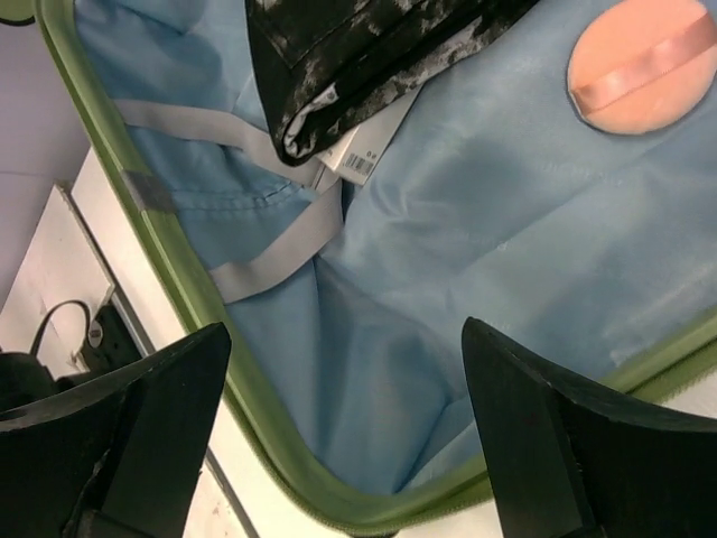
[request] Could you estimate how far the point at (x=564, y=101) is from the camera? Give it in mm. Roughly is fine. Leave out the unit.
[reply] 228
[request] How far into the scene is the pink puff, counting from the camera? Give it in mm. Roughly is fine. Leave out the unit.
[reply] 205
